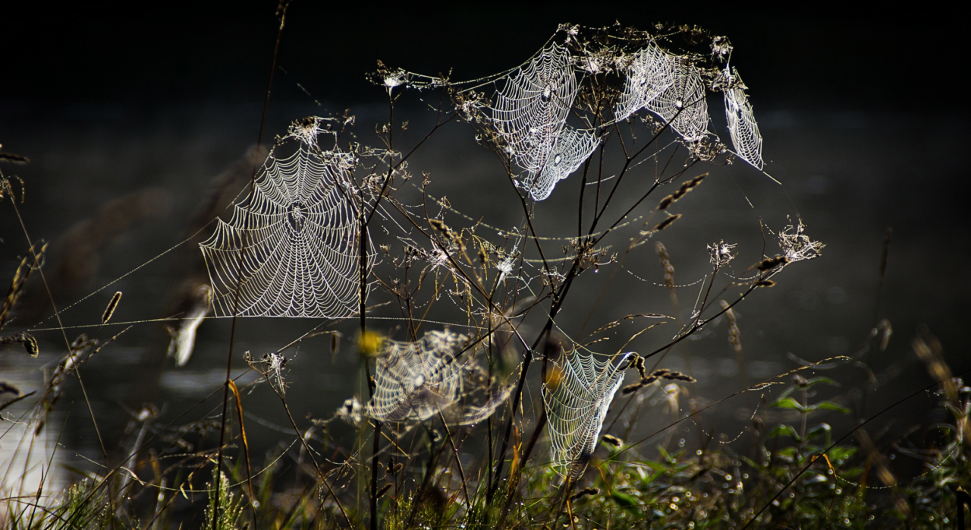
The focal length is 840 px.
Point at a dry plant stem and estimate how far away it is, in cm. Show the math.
Pixel: (551, 320)
Edges: (488, 495), (665, 124)
Apparent span = √((665 - 488)² + (495 - 124)²) = 411 px
Physical span ≈ 55.0 cm
Depth = focal length × physical span / apparent span = 840 × 55.0 / 411 = 112.4 cm
